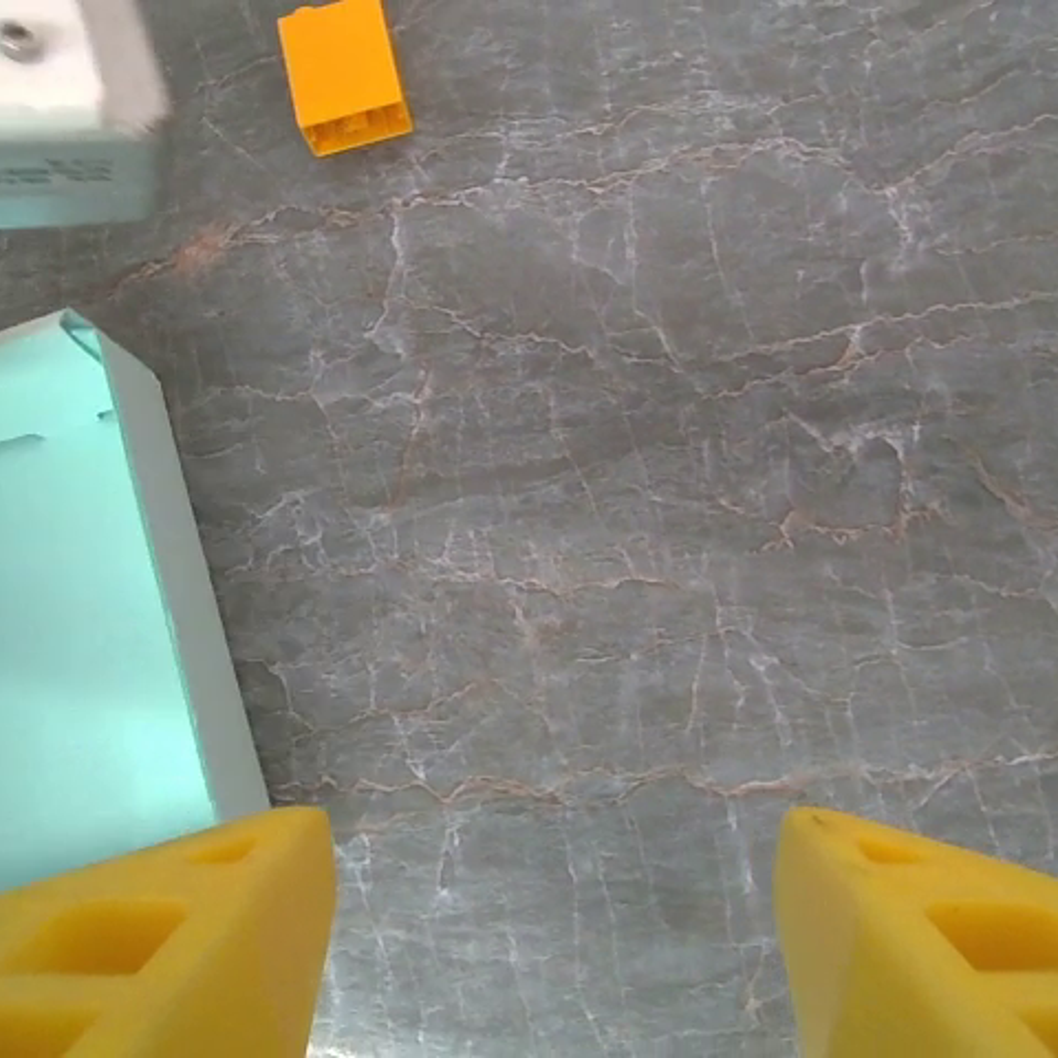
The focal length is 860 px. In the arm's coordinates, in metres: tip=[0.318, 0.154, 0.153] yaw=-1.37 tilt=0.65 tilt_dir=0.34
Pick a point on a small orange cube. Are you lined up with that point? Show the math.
Small orange cube: pixel (340, 76)
Going straight down, the gripper lands at: (604, 752)
Gap right in the image: about -0.075 m
Gap up in the image: about 0.192 m
Image right, in the arm's axes = (cos(yaw), sin(yaw)) = (cos(-1.37), sin(-1.37)) = (0.199, -0.980)
Image up, in the arm's axes = (-sin(yaw), cos(yaw)) = (0.980, 0.199)
Move = gap right * image right + gap up * image up = -0.075 * (0.199, -0.980) + 0.192 * (0.980, 0.199) = (0.173, 0.112) m
New position = tip + move = (0.318, 0.154) + (0.173, 0.112) = (0.491, 0.266) m
Distance to move = sqrt(0.173^2 + 0.112^2) = 0.206 m
Lined up (within 0.02 m)? 0.206 >= 0.02, so no
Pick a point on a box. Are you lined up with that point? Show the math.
Box: pixel (14, 662)
Going straight down, the gripper lands at: (604, 752)
Gap right in the image: about -0.168 m
Gap up in the image: about 0.023 m
Image right, in the arm's axes = (cos(yaw), sin(yaw)) = (cos(-1.37), sin(-1.37)) = (0.199, -0.980)
Image up, in the arm's axes = (-sin(yaw), cos(yaw)) = (0.980, 0.199)
Move = gap right * image right + gap up * image up = -0.168 * (0.199, -0.980) + 0.023 * (0.980, 0.199) = (-0.011, 0.169) m
New position = tip + move = (0.318, 0.154) + (-0.011, 0.169) = (0.307, 0.323) m
Distance to move = sqrt((-0.011)^2 + 0.169^2) = 0.169 m
Lined up (within 0.02 m)? 0.169 >= 0.02, so no
